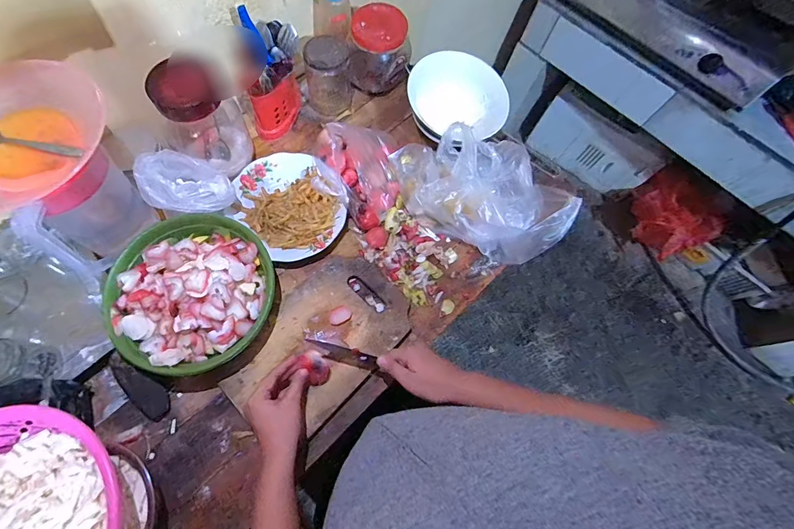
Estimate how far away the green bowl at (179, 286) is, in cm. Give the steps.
Edge pixels: (103, 296), (276, 296)
True size ≈ 26.5 cm
Size in the image = 276 - 103 = 173 px
Focal length ≈ 390 px
Depth = focal length * true size / size in the image = 390 * 26.5 / 173 = 59.7 cm
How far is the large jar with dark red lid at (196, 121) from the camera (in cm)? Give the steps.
Edge pixels: (144, 86), (253, 154)
True size ≈ 21.7 cm
Size in the image = sqrt((253 - 144)^2 + (154 - 86)^2) = 128 px
Depth = focal length * true size / size in the image = 390 * 21.7 / 128 = 66.1 cm
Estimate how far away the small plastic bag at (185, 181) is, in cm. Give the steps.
Edge pixels: (133, 168), (236, 200)
True size ≈ 17.3 cm
Size in the image = sqrt((236 - 133)^2 + (200 - 168)^2) = 108 px
Depth = focal length * true size / size in the image = 390 * 17.3 / 108 = 62.5 cm
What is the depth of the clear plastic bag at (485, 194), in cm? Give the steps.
Edge pixels: (396, 150), (561, 240)
True size ≈ 30.7 cm
Size in the image = sqrt((561 - 396)^2 + (240 - 150)^2) = 188 px
Depth = focal length * true size / size in the image = 390 * 30.7 / 188 = 63.7 cm
